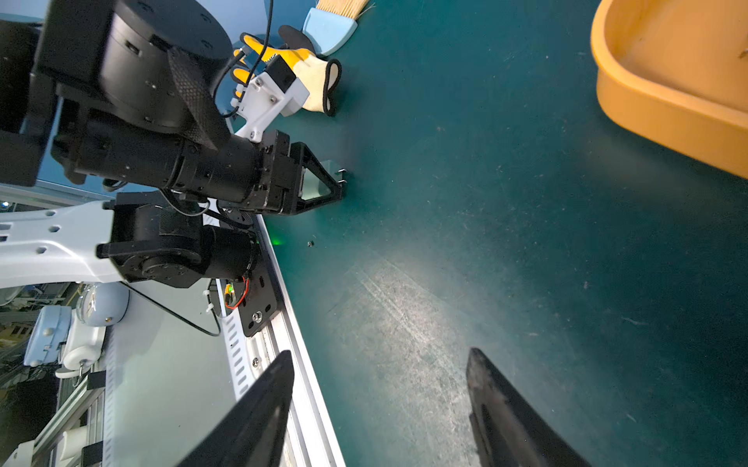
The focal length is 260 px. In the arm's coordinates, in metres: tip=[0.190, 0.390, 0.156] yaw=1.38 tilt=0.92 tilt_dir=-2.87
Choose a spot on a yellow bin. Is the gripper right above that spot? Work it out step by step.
Yellow bin: at (668, 47)
Going straight down, the gripper lands at: (469, 343)
Offset right in the image ≈ 0.160 m
Offset up in the image ≈ 0.192 m
Image right, in the arm's axes = (cos(yaw), sin(yaw)) = (cos(1.38), sin(1.38)) = (0.190, 0.982)
Image up, in the arm's axes = (-sin(yaw), cos(yaw)) = (-0.982, 0.190)
Move = offset right × image right + offset up × image up = 0.160 × (0.190, 0.982) + 0.192 × (-0.982, 0.190) = (-0.158, 0.194) m
Goal = tip + move = (0.190, 0.390) + (-0.158, 0.194) = (0.032, 0.584) m
Distance to move = √((-0.158)² + 0.194²) = 0.250 m
Lined up (within 0.02 m)? 0.250 ≥ 0.02, so no
